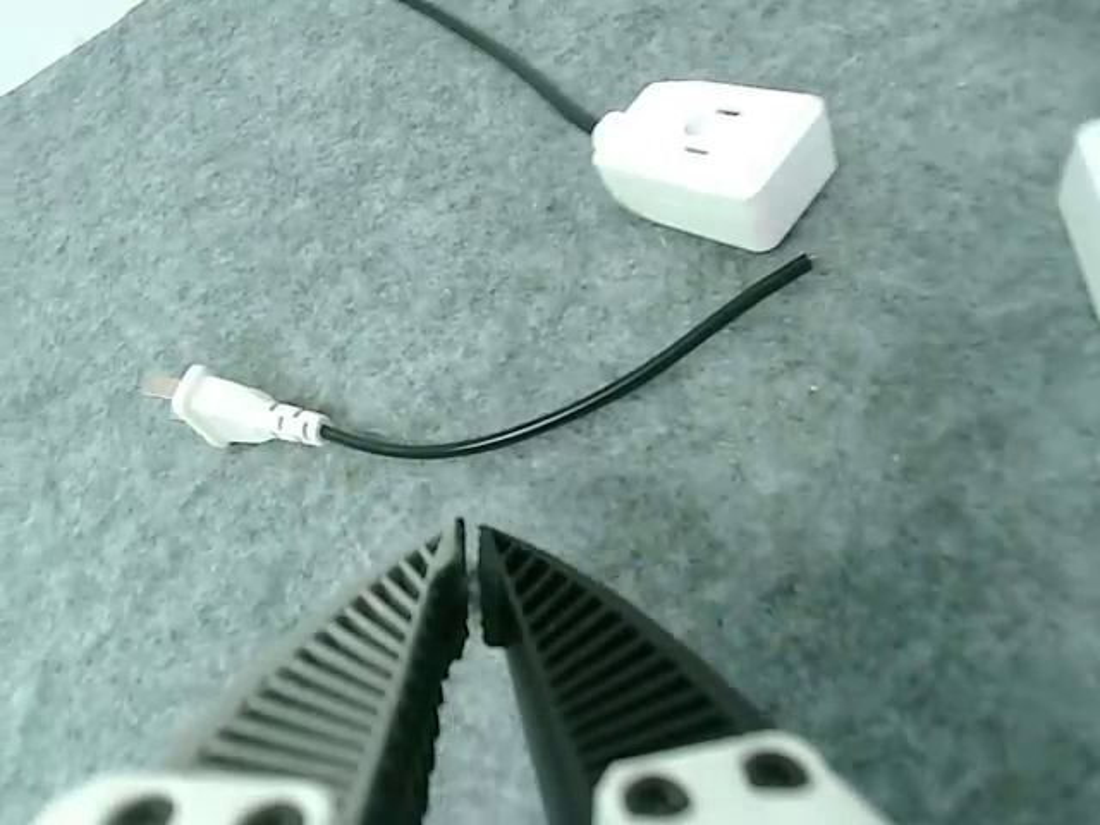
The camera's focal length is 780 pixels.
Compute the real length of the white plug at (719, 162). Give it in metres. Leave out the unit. 0.053
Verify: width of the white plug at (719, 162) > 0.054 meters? no
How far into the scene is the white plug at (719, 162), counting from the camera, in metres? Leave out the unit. 0.168
